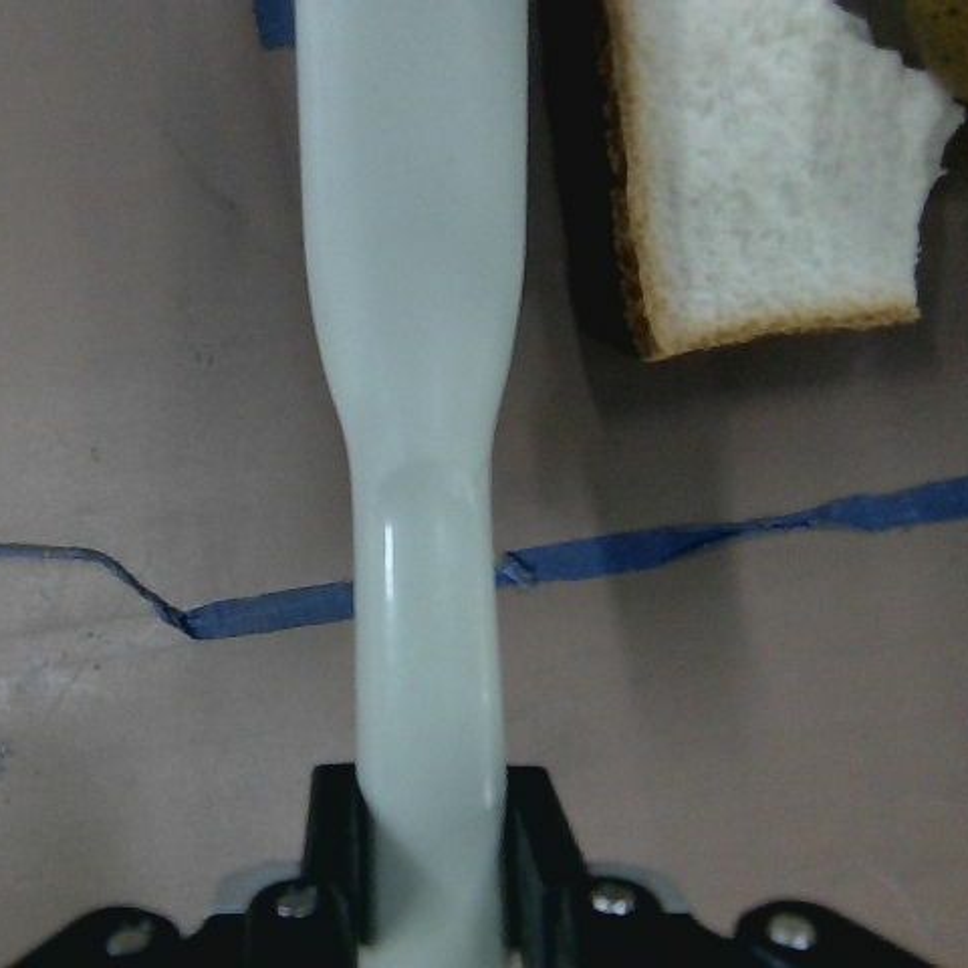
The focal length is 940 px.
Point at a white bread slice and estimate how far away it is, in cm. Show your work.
Pixel: (779, 142)
Endpoints: (618, 180), (941, 167)
Apparent size = √((941 - 618)² + (180 - 167)²) = 323 px
True size ≈ 6.8 cm
Depth = focal length × true size / apparent size = 940 × 6.8 / 323 = 19.8 cm
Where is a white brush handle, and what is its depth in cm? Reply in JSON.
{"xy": [412, 89], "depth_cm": 15.1}
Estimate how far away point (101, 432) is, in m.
0.242
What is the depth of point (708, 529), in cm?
22.6
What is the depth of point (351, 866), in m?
0.130
